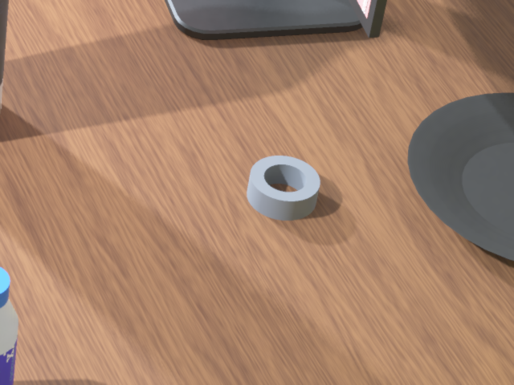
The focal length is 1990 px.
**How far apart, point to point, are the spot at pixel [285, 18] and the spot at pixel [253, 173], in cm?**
Approx. 22 cm

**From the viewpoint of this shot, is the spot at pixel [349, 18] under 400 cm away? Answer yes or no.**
Yes

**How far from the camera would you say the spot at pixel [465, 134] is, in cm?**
Approx. 157 cm

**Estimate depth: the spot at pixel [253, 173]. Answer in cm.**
Approx. 148 cm

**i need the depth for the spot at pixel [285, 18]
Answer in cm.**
Approx. 165 cm

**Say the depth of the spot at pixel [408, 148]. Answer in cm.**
Approx. 153 cm

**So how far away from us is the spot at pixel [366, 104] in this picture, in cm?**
Approx. 160 cm

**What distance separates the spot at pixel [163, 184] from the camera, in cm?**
Approx. 149 cm

